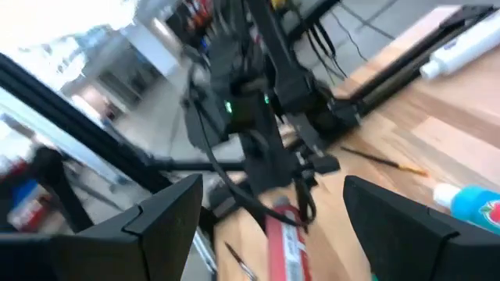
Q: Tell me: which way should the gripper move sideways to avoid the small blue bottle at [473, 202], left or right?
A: left
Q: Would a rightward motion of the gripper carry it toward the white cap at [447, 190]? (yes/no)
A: Yes
